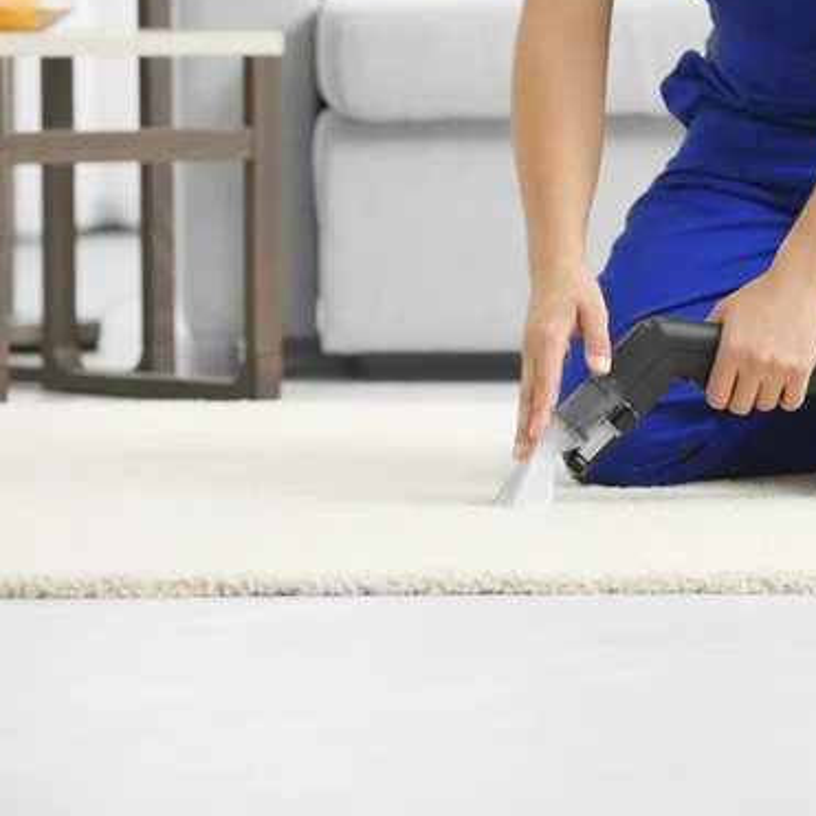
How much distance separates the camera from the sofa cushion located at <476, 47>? 3.69m
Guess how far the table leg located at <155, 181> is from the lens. 3.95m
